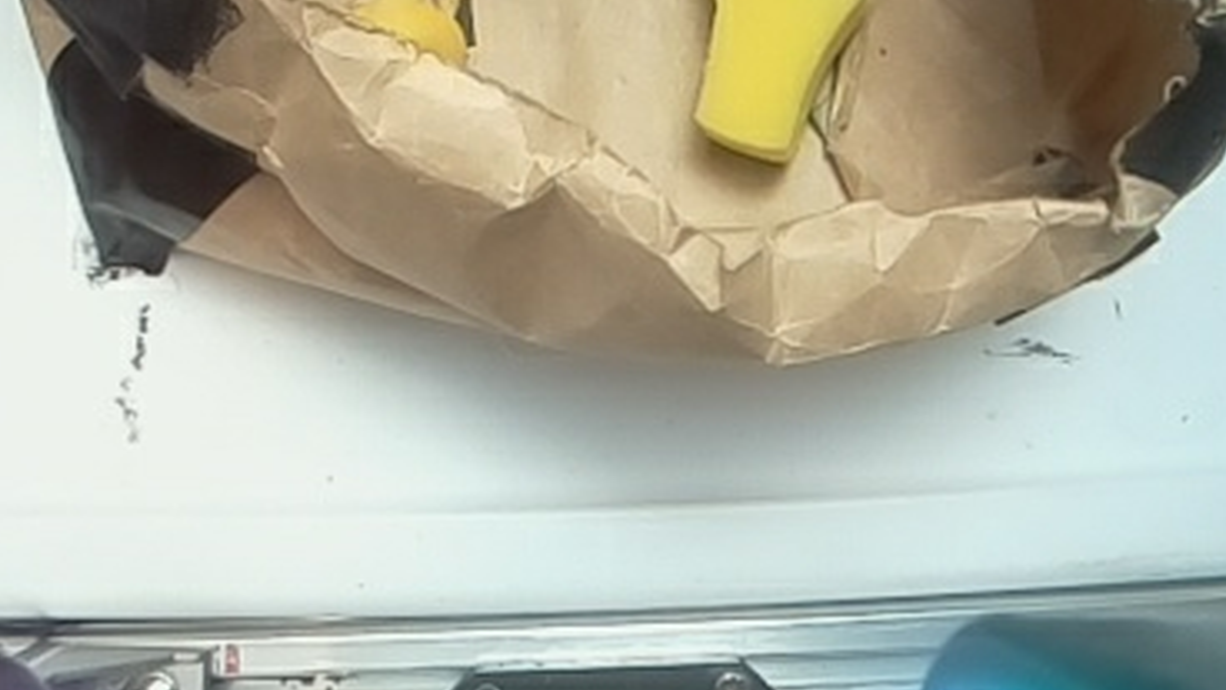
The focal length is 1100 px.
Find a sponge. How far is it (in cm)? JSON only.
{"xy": [777, 38], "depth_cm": 26.9}
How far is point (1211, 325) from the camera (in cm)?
28.8
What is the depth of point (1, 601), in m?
0.292
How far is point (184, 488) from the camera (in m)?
0.293
